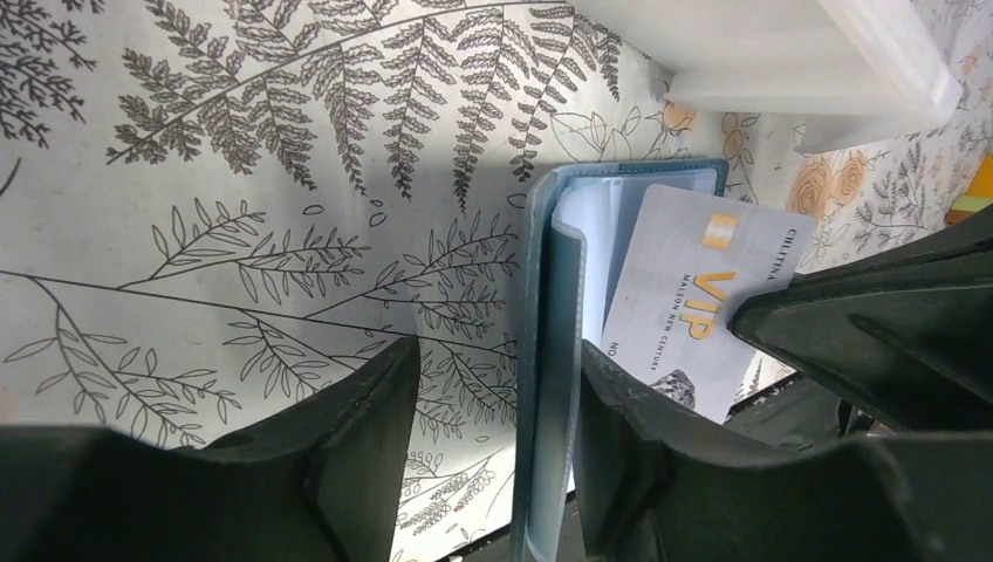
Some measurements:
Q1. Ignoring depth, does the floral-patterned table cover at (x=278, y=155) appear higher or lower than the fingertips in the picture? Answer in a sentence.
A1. In the picture, the floral-patterned table cover at (x=278, y=155) appears higher than the fingertips.

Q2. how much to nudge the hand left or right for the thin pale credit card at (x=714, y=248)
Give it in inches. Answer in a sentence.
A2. The sideways correction needed to align the end effector with the thin pale credit card at (x=714, y=248) is 3 in right.

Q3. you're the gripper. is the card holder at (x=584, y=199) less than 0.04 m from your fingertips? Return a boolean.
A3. False

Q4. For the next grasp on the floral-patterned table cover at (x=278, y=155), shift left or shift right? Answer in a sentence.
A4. The lateral correction needed for the floral-patterned table cover at (x=278, y=155) is to the left.

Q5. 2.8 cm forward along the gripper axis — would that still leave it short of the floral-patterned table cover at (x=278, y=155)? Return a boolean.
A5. False

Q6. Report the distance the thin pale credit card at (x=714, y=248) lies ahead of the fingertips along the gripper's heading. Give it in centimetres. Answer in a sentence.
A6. Only counting the approach direction, the thin pale credit card at (x=714, y=248) is forward of the fingertip plane by 3 cm.

